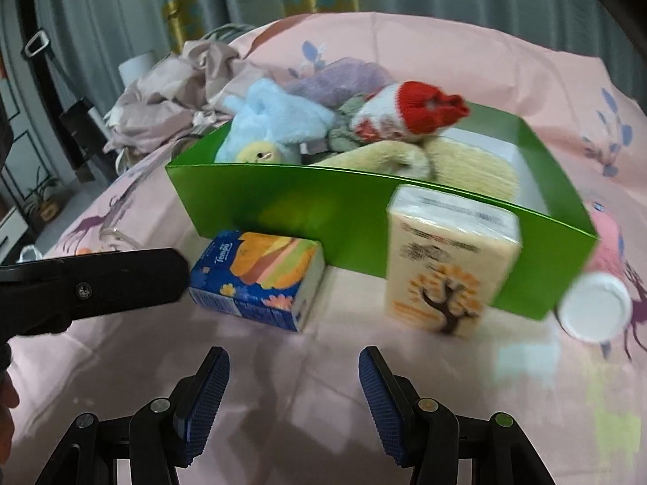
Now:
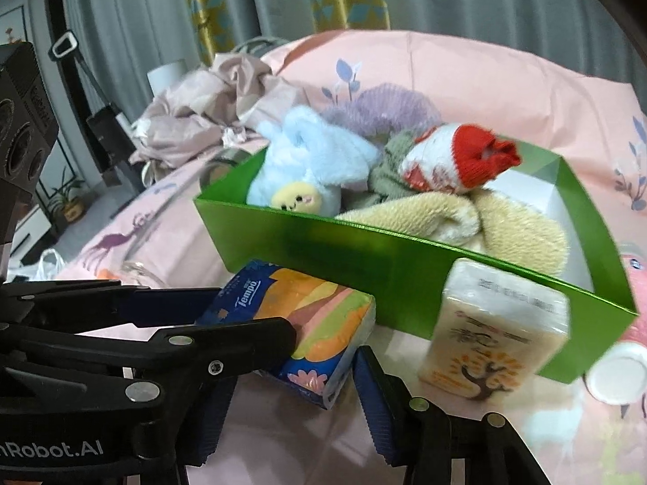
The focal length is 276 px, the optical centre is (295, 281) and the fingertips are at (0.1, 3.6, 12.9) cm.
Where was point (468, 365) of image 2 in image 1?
[426, 287]
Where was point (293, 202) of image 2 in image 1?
[255, 159]
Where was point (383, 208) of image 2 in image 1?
[338, 158]
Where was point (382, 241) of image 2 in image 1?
[332, 180]
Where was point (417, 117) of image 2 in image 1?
[375, 86]
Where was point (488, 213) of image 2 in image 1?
[436, 156]
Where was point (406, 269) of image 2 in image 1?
[354, 207]
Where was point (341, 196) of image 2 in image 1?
[302, 156]
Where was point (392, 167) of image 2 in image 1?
[347, 126]
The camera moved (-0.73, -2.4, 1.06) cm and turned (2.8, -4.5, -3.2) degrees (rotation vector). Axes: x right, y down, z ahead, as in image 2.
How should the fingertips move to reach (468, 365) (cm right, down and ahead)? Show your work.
Same point in image 1: (426, 287)
Lens distortion: too large to triangulate
Depth by eye ≈ 9.6 cm
Right of the camera ≈ 7.3 cm
Down from the camera ≈ 3.6 cm
Offset = (right, down, depth) - fingertips = (7.3, 3.6, 9.6) - (0.1, 3.6, 12.9) = (7.2, 0.0, -3.3) cm
Between the fingers? no
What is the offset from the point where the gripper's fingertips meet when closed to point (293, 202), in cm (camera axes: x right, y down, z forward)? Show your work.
Same point in image 1: (255, 159)
Lens distortion: too large to triangulate
Depth by eye ≈ 14.9 cm
Right of the camera = (x - centre x) * depth / focal length = (293 - 295) * 14.9 / 276 = -0.1 cm
Down from the camera = (y - centre y) * depth / focal length = (202 - 281) * 14.9 / 276 = -4.3 cm
Offset = (right, down, depth) - fingertips = (-0.1, -4.3, 14.9) - (0.1, 3.6, 12.9) = (-0.2, -7.9, 2.0) cm
Between the fingers? no
